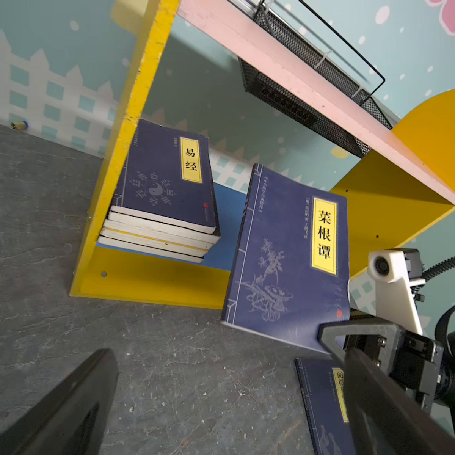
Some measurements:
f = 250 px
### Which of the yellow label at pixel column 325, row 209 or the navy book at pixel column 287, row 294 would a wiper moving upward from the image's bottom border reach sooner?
the navy book

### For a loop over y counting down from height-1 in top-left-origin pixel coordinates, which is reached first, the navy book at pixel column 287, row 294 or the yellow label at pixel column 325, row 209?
the navy book

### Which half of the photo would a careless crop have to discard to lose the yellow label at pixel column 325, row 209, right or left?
right

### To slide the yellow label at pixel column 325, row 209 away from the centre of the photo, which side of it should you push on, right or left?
left

